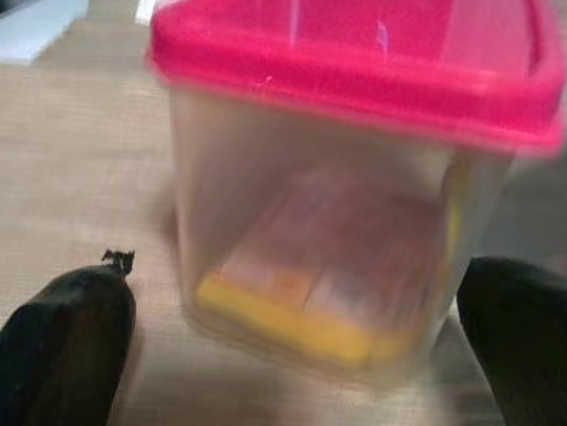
Q: From the camera, how far is the spot at (197,104)? Reply in plain English.
A: Depth: 8.9 cm.
Q: Depth comparison between the spot at (410,417) and the spot at (534,61): which is farther? Reply in plain English.
A: The spot at (410,417) is the more distant one.
Q: What's the camera's distance to the spot at (111,140)? Reply in plain English.
A: Around 18.8 cm.
